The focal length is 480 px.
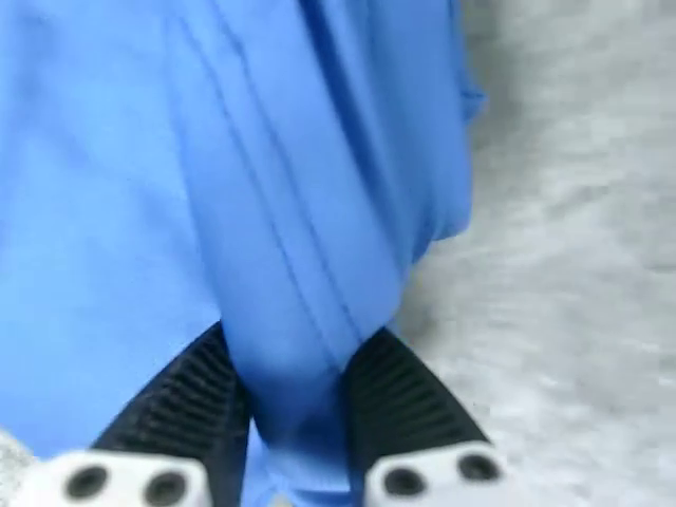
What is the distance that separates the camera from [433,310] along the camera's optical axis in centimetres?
15.8

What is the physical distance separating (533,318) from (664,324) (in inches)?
1.67

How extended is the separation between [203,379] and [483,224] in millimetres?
90

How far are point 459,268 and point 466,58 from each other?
62 millimetres

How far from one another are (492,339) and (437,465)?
94mm

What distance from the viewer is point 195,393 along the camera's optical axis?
9.4cm

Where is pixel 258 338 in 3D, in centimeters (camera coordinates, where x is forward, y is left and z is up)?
(10.4, 1.6, -2.0)

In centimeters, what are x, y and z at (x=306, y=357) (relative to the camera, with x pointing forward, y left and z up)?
(10.5, 0.5, -2.4)

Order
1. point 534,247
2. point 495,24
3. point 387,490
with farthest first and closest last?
point 534,247 → point 495,24 → point 387,490

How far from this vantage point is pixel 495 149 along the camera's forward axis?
0.13 meters

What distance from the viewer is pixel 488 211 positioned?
0.457ft

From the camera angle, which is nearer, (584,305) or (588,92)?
(588,92)

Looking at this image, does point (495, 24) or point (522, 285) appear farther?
point (522, 285)

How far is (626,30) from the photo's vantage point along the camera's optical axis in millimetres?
115

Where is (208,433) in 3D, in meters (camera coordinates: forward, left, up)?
(0.087, 0.022, -0.034)

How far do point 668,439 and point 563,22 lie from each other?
16.3 centimetres

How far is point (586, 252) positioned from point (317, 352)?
3.61 inches

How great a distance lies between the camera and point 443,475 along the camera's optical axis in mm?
76

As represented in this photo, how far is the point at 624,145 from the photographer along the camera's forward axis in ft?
0.42

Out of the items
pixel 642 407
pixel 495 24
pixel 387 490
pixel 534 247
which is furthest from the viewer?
pixel 642 407

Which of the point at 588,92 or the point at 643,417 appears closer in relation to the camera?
the point at 588,92

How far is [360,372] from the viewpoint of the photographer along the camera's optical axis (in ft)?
0.34

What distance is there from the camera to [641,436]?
0.18 meters
